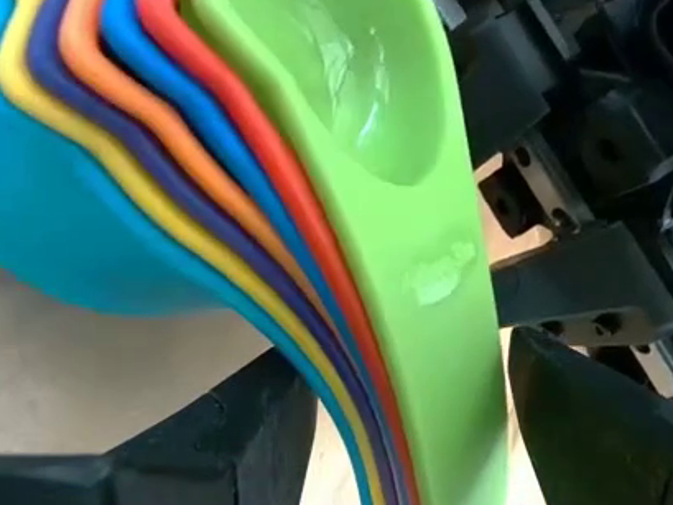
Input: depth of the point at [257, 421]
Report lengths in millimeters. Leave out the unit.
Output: 67
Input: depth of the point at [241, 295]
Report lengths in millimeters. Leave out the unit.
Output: 79
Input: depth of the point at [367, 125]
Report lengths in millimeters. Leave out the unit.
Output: 85
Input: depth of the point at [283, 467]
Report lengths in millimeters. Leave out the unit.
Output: 78
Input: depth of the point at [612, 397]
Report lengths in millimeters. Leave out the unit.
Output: 71
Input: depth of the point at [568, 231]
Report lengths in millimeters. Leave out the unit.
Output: 137
